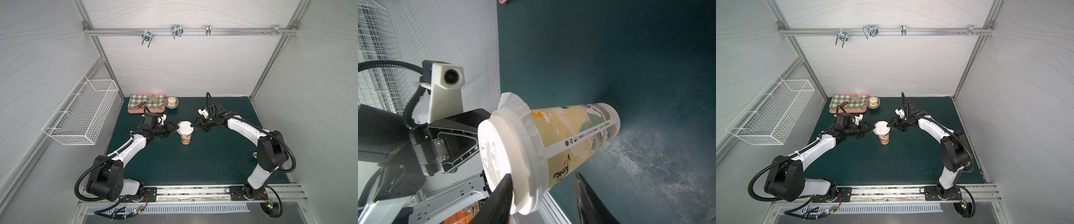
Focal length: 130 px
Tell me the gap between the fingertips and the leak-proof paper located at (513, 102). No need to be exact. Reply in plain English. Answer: Distance from the fingertips to the leak-proof paper located at (513, 102): 6cm.
